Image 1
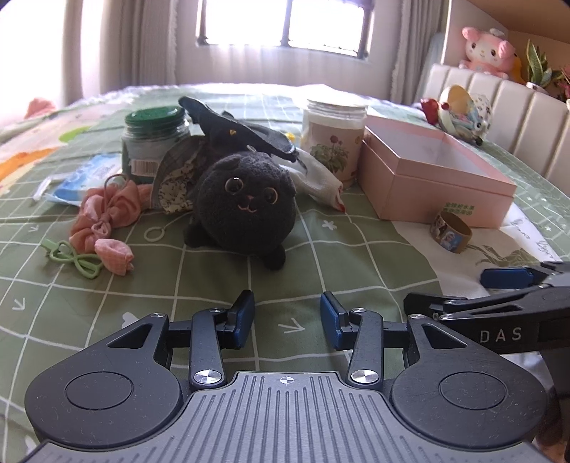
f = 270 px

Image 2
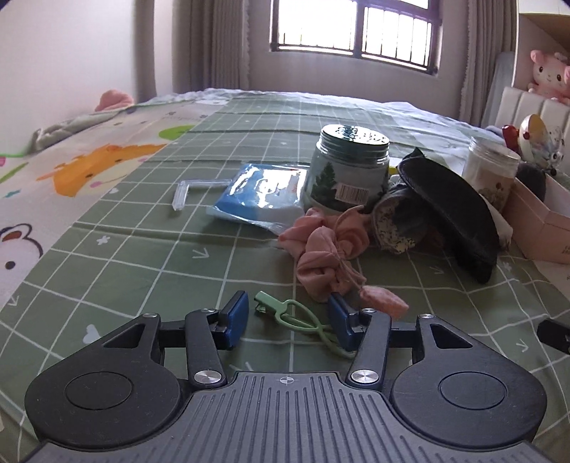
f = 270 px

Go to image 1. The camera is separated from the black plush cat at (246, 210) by 0.15m.
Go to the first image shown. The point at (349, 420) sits 0.05m from the camera.
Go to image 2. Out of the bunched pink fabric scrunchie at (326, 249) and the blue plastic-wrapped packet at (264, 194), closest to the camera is the bunched pink fabric scrunchie.
